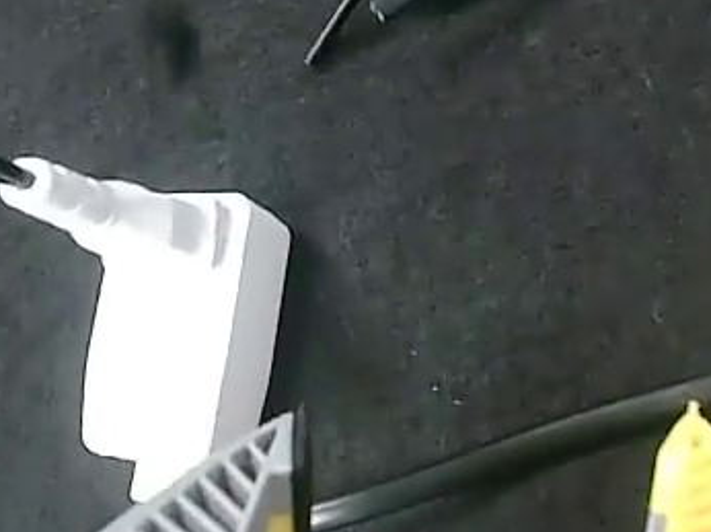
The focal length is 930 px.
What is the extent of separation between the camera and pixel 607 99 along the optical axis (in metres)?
0.17

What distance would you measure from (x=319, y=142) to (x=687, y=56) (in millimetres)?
68

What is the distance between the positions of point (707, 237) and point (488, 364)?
0.04m

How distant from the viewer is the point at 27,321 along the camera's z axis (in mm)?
197

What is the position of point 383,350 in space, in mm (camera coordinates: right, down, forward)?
(5, 15, 166)

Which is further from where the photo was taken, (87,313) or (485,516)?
(87,313)

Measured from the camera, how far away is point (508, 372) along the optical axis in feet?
0.51

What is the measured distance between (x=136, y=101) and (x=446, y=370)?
0.305 feet

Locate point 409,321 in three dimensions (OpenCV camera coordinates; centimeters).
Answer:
(1.0, 1.0, 16.6)

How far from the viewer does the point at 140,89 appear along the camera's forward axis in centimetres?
20.4

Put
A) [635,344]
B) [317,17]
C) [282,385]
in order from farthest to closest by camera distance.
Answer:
[317,17] > [282,385] > [635,344]

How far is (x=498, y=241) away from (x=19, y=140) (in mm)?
114

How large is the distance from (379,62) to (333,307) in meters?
0.05

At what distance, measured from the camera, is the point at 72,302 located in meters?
0.20

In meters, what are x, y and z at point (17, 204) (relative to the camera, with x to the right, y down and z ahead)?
(-0.049, -0.009, 0.135)

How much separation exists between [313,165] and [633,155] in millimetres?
60

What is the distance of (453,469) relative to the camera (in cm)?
15.4

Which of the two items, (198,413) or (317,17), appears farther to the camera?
(317,17)

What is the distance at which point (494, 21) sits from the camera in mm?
177

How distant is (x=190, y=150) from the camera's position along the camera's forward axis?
0.636 feet

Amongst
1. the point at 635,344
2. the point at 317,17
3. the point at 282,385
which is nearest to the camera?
the point at 635,344

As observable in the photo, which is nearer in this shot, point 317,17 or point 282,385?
point 282,385

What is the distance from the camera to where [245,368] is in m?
0.16
